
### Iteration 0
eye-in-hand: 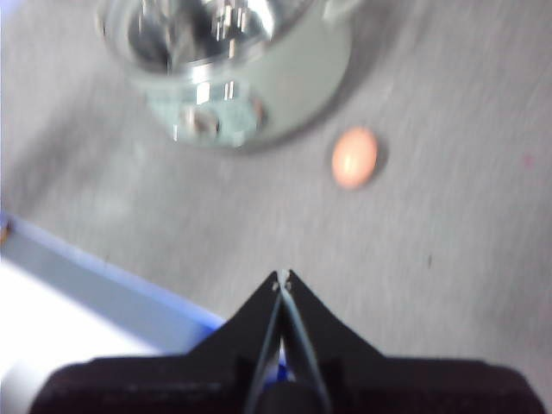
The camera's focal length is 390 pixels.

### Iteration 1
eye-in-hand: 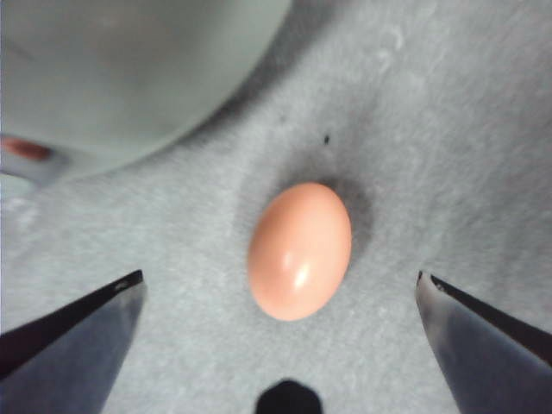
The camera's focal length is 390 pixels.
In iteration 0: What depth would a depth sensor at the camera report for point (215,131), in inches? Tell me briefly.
Looks like 15.3 inches.

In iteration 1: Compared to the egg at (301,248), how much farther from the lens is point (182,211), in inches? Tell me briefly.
Around 1.6 inches, I think.

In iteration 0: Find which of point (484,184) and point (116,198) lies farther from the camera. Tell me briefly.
Point (116,198), it's more distant.

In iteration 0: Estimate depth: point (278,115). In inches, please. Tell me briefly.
Estimated at 15.5 inches.

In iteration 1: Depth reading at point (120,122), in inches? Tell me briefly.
5.3 inches from the camera.

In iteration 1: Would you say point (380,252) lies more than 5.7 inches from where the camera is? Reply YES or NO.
YES

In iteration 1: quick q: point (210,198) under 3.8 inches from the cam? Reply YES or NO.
NO

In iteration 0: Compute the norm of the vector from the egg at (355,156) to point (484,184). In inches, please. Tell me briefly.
Best guess: 4.8 inches.

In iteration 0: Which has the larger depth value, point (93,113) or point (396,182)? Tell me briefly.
It would be point (93,113).

